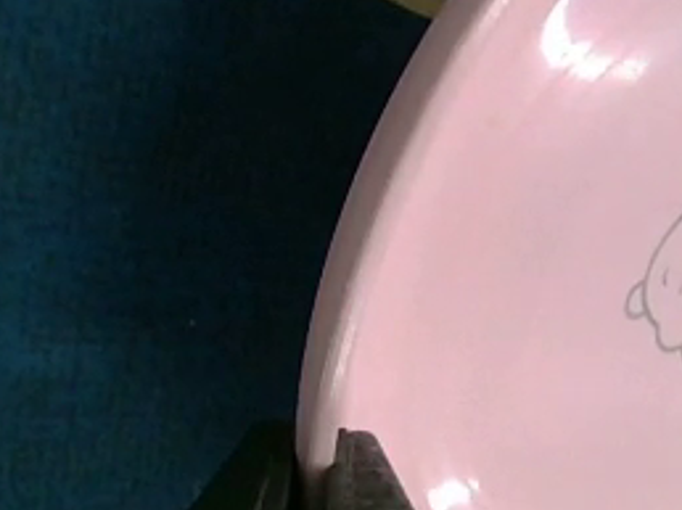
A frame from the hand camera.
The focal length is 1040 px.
* **depth of point 154,418:** 170 millimetres
* **closer to camera (point 313,88 vs point 9,14):** point 9,14
* **true distance point 313,88 to point 154,418:** 60 millimetres
* **distance camera to point 104,416:** 166 millimetres
* **camera depth of point 260,233:** 171 millimetres
* **point 154,262 camera depth:** 163 millimetres
